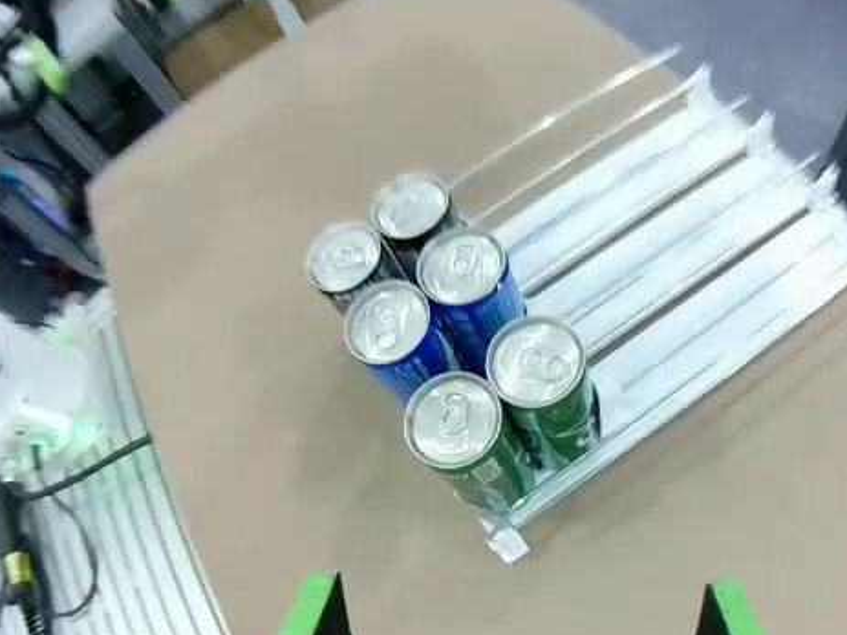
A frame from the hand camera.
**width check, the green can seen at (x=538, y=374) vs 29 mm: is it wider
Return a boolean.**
true

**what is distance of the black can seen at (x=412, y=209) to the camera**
406 mm

